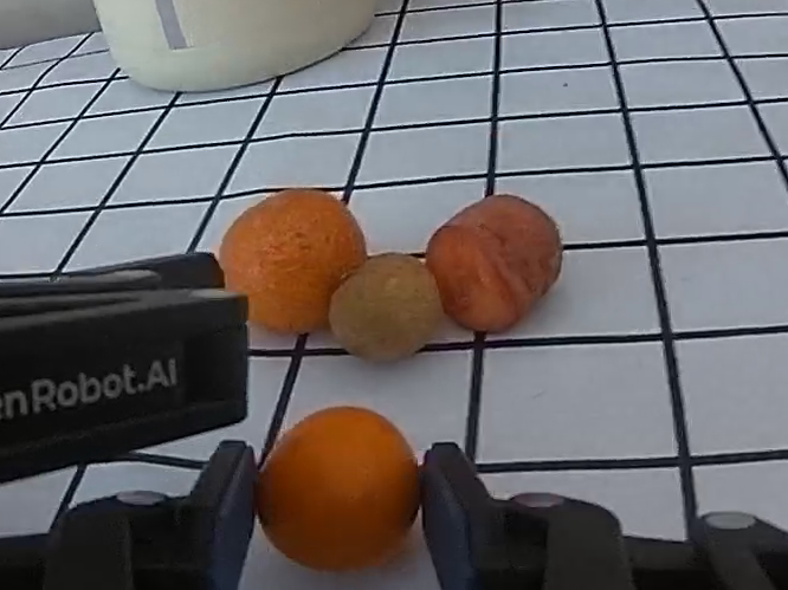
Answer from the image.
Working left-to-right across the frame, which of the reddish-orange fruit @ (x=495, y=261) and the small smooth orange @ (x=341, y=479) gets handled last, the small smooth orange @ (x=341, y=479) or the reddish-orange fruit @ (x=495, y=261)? the reddish-orange fruit
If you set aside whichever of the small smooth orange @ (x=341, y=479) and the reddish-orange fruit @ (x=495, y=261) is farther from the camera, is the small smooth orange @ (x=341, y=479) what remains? yes
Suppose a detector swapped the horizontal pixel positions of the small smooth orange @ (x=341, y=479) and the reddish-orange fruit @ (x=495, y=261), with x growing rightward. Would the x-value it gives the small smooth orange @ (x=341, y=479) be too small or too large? too large
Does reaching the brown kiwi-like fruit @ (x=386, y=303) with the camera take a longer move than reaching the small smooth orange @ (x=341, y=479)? yes
